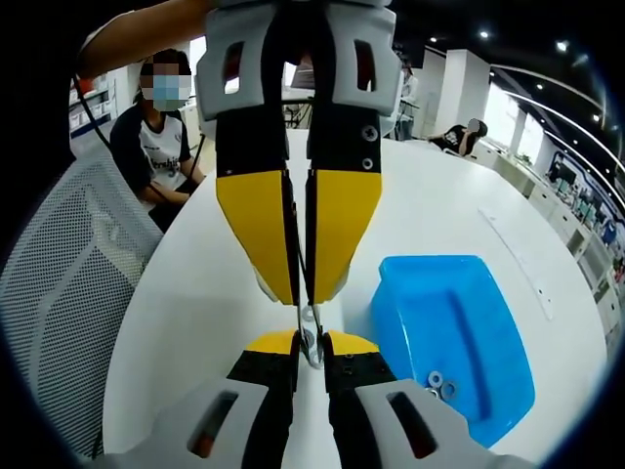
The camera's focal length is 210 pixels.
Which of the surface at (410, 312) or the surface at (437, 252) is the shorter distance from the camera?
The surface at (410, 312) is nearer the lens.
Which of the surface at (140, 243) or the surface at (423, 197) is the shorter distance from the camera?
The surface at (140, 243) is nearer the lens.
Which of the surface at (445, 128) or the surface at (403, 374) is the shorter distance from the camera?
The surface at (403, 374) is nearer the lens.
What is the direct line distance between the surface at (209, 243) and the surface at (403, 374) (centimeters)?
Close to 23.1cm.
Can you tell how far the surface at (209, 243) is from the camera (centimeters)?
About 22.2cm from the camera.
